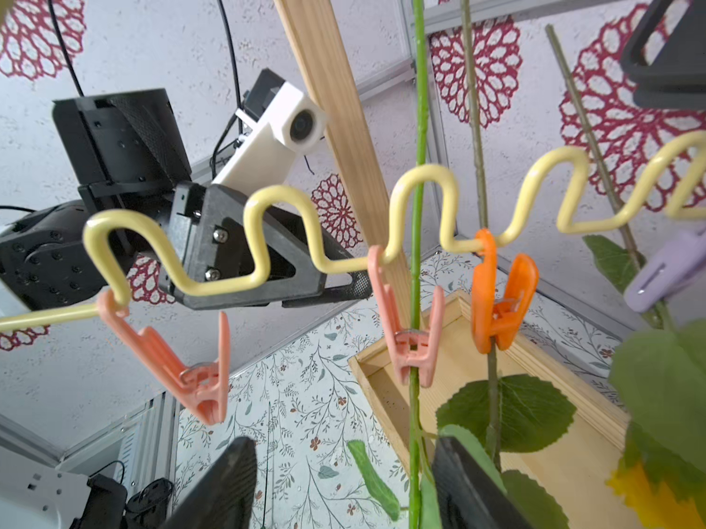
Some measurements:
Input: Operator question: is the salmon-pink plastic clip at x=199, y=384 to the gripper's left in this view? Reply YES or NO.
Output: YES.
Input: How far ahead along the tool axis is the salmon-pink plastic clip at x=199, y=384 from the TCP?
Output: Around 3.9 centimeters.
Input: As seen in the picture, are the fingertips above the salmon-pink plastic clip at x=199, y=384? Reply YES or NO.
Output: NO.
